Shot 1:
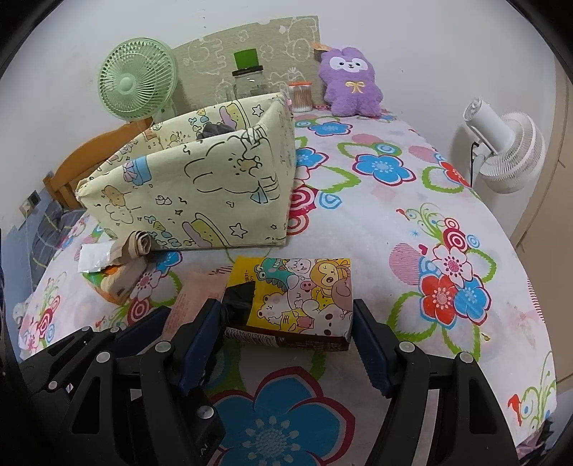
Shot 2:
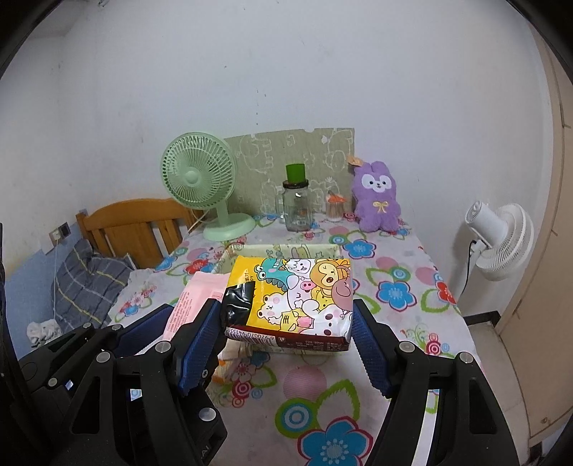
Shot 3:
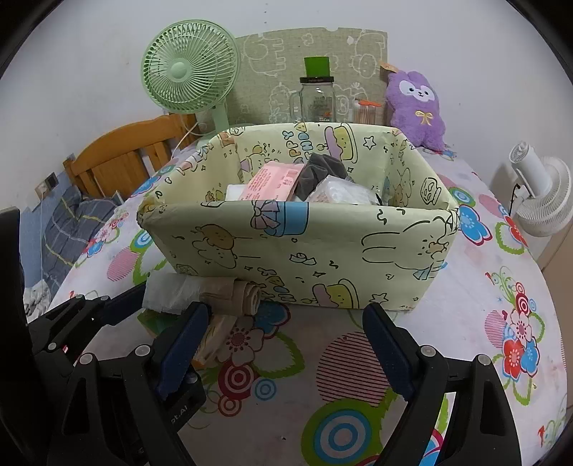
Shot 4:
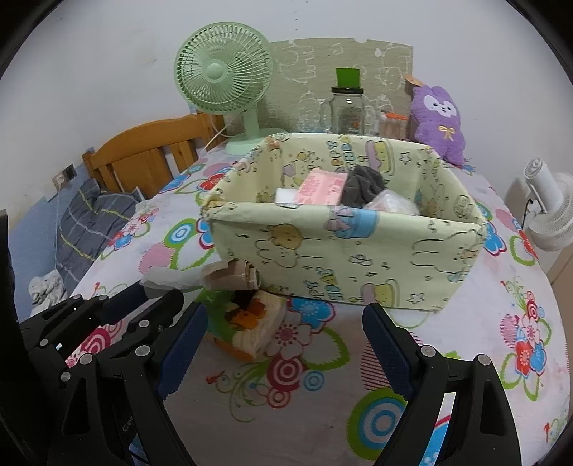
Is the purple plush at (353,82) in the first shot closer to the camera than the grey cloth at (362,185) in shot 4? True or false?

False.

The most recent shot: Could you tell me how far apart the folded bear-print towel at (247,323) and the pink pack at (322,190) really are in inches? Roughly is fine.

5 inches.

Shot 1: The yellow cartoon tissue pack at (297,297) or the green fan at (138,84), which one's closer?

The yellow cartoon tissue pack.

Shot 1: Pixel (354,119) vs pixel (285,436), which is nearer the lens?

Pixel (285,436).

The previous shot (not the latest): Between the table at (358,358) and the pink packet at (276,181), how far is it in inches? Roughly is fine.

6 inches.

